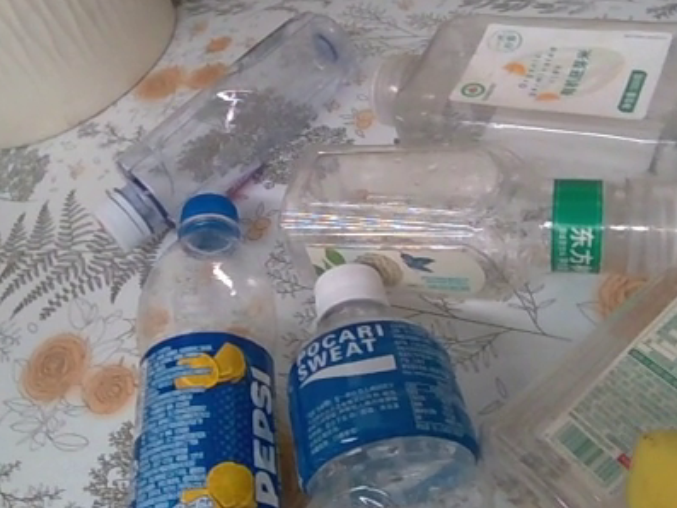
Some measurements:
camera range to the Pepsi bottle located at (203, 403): 24.4 cm
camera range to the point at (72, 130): 48.5 cm
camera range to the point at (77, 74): 45.9 cm
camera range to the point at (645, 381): 21.0 cm
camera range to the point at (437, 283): 29.3 cm
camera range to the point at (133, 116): 47.5 cm
